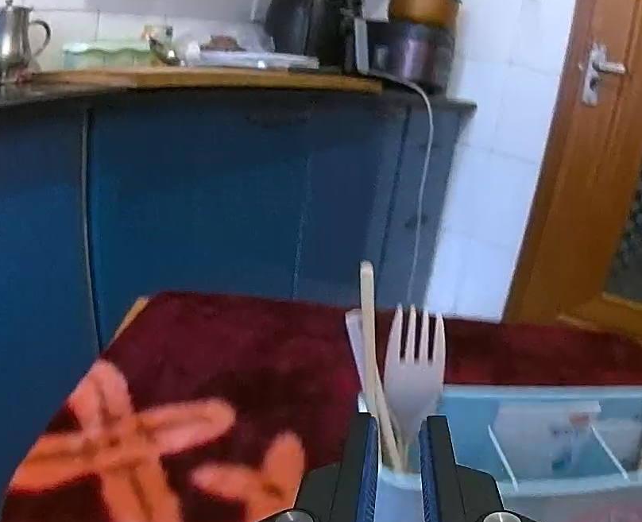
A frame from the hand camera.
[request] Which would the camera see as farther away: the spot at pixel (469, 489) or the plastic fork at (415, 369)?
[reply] The plastic fork at (415, 369)
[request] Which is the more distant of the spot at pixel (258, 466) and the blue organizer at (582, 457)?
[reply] The spot at pixel (258, 466)
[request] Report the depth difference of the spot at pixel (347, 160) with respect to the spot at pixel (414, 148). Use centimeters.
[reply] -23.1 cm
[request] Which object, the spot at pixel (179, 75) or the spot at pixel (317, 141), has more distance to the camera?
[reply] The spot at pixel (317, 141)
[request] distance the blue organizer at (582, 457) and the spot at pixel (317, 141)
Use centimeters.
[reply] 82.1 cm
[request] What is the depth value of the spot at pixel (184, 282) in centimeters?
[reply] 78.7 cm
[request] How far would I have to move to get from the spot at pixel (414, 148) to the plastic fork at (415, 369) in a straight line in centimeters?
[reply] 116.6 cm
